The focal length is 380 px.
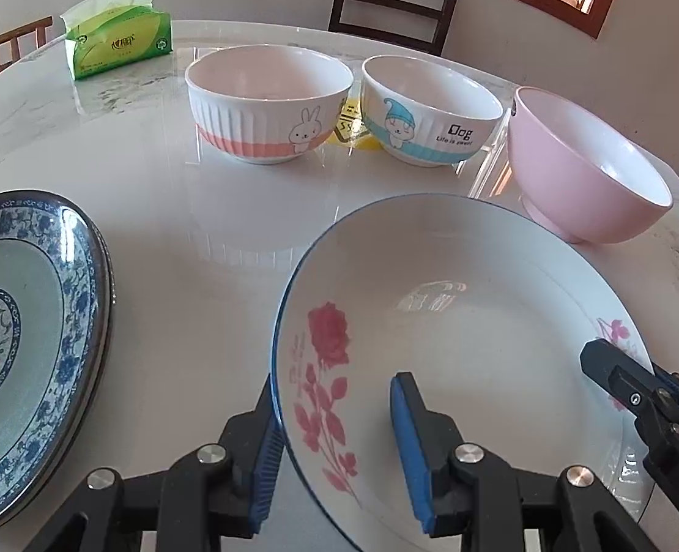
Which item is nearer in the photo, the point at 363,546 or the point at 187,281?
the point at 363,546

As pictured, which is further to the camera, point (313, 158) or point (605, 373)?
point (313, 158)

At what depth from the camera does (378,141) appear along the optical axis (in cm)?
27.2

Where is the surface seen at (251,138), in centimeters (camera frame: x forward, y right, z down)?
(21.2, -5.3, -8.3)

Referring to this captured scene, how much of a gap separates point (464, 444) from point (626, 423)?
4.64 inches

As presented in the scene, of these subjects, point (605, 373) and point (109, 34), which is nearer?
point (605, 373)

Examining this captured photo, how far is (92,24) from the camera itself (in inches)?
11.90

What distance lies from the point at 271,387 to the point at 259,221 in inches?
5.33

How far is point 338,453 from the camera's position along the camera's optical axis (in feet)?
0.356

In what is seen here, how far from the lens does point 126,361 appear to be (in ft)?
0.485

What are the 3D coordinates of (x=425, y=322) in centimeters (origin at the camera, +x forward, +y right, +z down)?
(15.5, 3.6, 2.0)

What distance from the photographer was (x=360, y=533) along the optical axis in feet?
0.271

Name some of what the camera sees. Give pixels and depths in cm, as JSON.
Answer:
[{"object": "tissue pack", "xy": [120, 37], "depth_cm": 32.1}, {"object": "rose plate", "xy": [468, 348], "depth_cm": 15.2}, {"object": "marble table", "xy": [175, 250], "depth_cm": 19.2}]

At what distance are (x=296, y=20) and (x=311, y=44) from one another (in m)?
0.651

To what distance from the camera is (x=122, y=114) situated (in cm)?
28.0

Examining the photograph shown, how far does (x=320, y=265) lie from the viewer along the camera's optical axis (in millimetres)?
135

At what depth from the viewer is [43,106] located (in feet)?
0.931

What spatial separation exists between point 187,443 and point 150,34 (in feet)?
1.489
